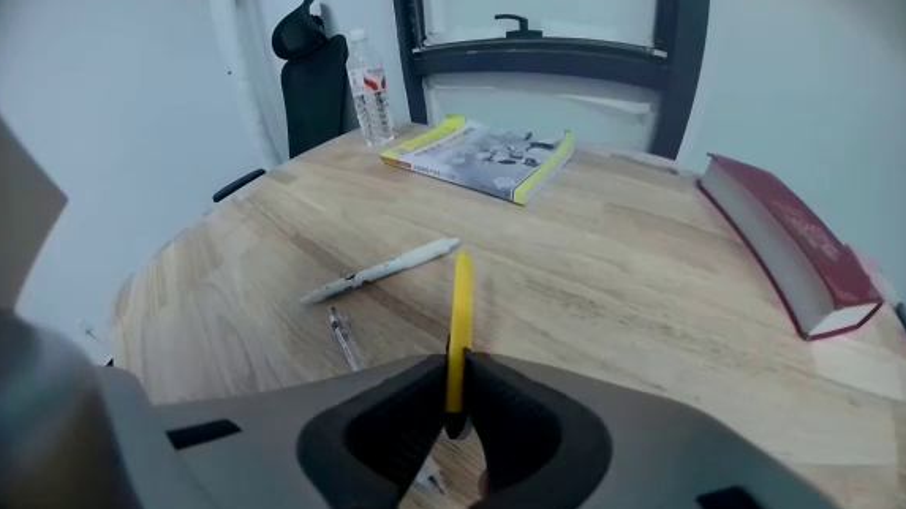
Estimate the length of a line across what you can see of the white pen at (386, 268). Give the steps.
Actual size ≈ 14.7 cm
Endpoints: (300, 302), (458, 240)
Size in pixels = sqrt((458 - 300)^2 + (302 - 240)^2) = 170 px
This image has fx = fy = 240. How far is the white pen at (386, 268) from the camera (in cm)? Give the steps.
Distance = focal length * actual size / size in pixels = 240 * 14.7 / 170 = 20.8 cm
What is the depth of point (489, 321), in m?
0.158
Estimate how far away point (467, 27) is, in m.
0.696
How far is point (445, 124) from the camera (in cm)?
45.9
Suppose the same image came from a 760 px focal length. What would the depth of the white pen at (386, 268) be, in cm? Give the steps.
Distance = focal length * actual size / size in pixels = 760 * 14.7 / 170 = 65.7 cm
